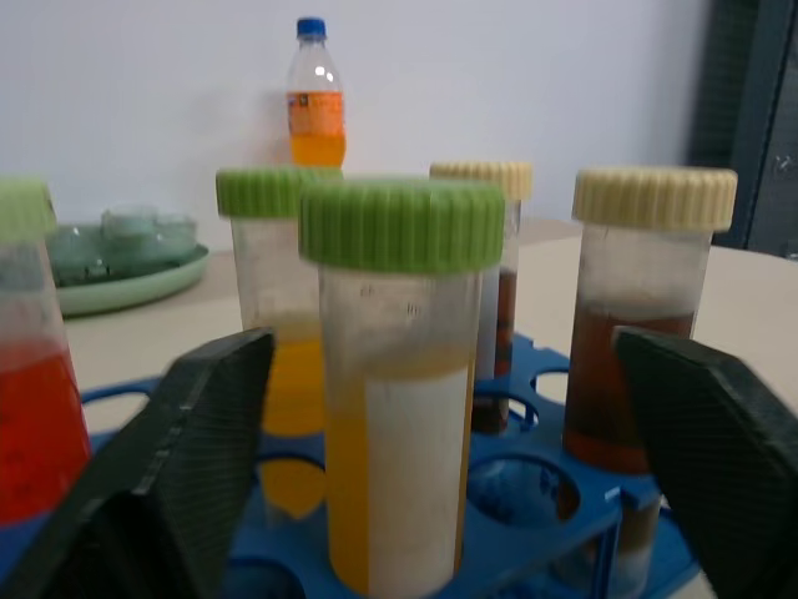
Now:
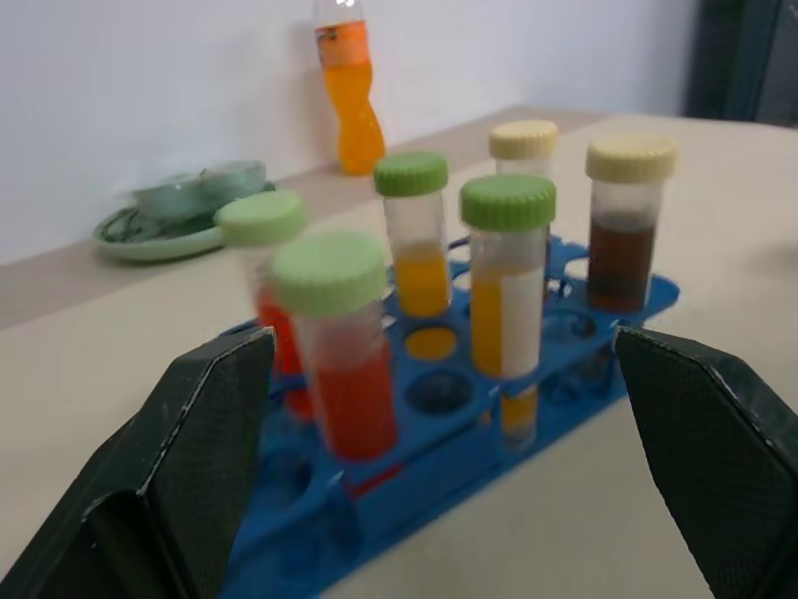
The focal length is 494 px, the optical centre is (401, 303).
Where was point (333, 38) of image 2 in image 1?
[305, 103]
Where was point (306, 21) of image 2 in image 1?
[280, 88]
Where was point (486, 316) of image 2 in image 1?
[344, 459]
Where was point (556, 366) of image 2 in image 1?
[494, 578]
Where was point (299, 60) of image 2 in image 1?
[270, 128]
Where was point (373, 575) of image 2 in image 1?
out of view
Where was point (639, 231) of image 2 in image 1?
[663, 319]
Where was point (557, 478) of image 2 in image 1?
out of view
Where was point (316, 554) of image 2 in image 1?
out of view
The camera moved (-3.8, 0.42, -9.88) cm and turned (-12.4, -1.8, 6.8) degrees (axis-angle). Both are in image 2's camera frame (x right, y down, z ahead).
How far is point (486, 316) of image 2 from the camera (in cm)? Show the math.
Match in image 1: (344, 459)
Lens distortion: small
With the camera's turn undone = (344, 459) rotated by (12.4, 1.8, -6.8) degrees = (374, 352)
Shift in x = 374 - 486 = -112 px
Pixels from centre = 374 - 401 = -27 px
Depth = (focal length × move right - pixels from centre × move ahead) / shift = (494 × (-3.8) - (-27) × (-9.88)) / (-112) = (-1877.2 - 266.76) / (-112) = -2143.96 / (-112) = 19.1 cm
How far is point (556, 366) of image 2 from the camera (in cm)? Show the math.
Match in image 1: (494, 578)
Lens distortion: small
With the camera's turn undone = (494, 578) rotated by (12.4, 1.8, -6.8) degrees = (525, 440)
Shift in y = 440 - 366 = 74 px
Pixels from centre = 440 - 303 = 137 px
Depth = (focal length × move down - pixels from centre × move ahead) / shift = (494 × 0.42 - 137 × (-9.88)) / 74 = (207.48 - (-1353.56)) / 74 = 1561.04 / 74 = 21.1 cm
